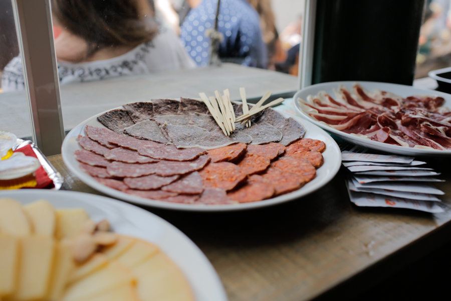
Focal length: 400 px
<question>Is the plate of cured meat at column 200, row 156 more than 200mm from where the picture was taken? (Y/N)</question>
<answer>Y.</answer>
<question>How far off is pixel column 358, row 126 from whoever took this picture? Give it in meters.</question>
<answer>0.569m.</answer>
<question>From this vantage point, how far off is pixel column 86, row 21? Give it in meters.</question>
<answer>0.563m.</answer>
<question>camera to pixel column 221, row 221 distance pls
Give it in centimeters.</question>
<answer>38.0cm.</answer>
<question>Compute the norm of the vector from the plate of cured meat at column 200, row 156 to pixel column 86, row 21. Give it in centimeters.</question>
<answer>27.8cm.</answer>
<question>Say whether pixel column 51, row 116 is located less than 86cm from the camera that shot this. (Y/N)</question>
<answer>Y.</answer>
